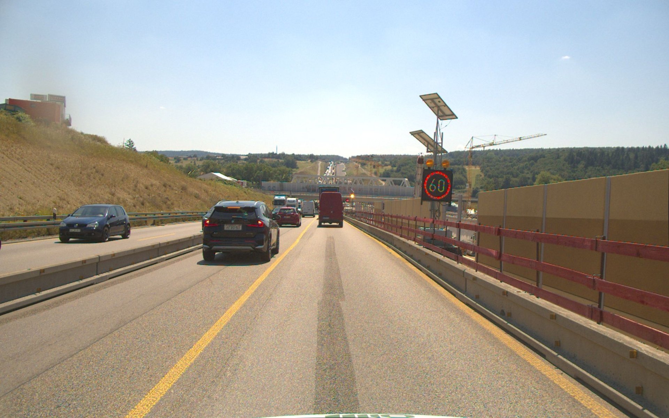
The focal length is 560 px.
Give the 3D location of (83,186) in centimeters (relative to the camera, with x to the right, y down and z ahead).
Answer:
(-2071, -148, 4541)

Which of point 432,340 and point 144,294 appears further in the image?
point 144,294

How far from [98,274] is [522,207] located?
1891 cm

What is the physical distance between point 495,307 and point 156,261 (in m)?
9.44

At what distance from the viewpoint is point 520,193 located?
25.2 metres

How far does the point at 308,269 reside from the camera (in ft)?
44.9

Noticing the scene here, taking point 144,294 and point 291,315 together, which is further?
point 144,294

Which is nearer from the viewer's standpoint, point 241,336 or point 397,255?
point 241,336

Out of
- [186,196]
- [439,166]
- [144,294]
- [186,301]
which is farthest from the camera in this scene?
[186,196]

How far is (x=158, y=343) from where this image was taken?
6196 mm

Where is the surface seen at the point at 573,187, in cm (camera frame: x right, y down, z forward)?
(817, -59, 1971)

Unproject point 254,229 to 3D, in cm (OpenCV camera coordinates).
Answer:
(-220, 58, 1450)

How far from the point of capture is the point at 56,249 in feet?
61.1

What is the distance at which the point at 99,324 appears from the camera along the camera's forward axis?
702 centimetres

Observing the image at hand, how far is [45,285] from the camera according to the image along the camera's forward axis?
8.91m

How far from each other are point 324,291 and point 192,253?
872cm

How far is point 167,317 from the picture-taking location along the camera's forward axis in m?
7.66

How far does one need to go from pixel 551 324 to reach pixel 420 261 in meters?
8.71

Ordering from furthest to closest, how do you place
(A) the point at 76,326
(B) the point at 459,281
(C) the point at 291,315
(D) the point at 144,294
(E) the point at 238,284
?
(E) the point at 238,284 > (B) the point at 459,281 > (D) the point at 144,294 > (C) the point at 291,315 > (A) the point at 76,326

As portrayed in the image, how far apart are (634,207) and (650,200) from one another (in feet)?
2.63

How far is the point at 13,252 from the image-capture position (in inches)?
397

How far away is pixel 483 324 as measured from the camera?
24.5 ft

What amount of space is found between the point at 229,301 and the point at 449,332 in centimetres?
364
